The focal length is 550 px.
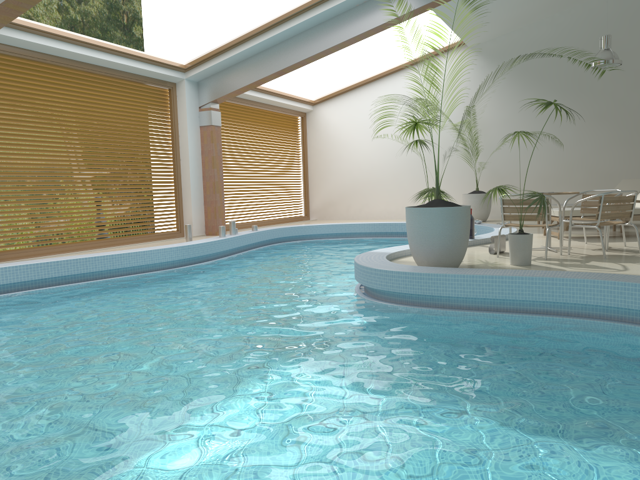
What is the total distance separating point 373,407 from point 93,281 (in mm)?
5576

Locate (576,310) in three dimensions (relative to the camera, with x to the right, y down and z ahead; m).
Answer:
(2.11, 0.58, 4.56)

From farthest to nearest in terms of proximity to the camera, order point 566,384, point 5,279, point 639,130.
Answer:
point 639,130 → point 5,279 → point 566,384

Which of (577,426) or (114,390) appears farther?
(114,390)

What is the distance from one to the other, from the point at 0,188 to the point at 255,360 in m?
6.12

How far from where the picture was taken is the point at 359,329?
441 centimetres

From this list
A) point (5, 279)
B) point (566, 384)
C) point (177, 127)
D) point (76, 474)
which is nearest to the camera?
point (76, 474)

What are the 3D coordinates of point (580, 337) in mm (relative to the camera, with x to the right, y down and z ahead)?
(1856, 698, 3952)

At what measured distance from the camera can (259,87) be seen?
41.8 feet

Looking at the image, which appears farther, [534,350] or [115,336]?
[115,336]

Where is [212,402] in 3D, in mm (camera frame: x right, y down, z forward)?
(-577, 868, 2965)

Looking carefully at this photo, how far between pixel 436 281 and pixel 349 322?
921 mm

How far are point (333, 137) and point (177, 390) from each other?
12656 mm

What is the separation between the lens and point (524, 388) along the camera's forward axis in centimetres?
301

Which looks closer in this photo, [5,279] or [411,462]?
[411,462]

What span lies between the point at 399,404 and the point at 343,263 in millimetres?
5489

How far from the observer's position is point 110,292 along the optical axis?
6.48 metres

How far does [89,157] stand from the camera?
9262 mm

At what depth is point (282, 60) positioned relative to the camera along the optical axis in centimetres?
1010

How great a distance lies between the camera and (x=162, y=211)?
1084 cm

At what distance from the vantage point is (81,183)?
916 cm

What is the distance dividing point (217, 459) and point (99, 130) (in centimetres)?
838

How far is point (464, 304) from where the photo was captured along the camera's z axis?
4.97 meters
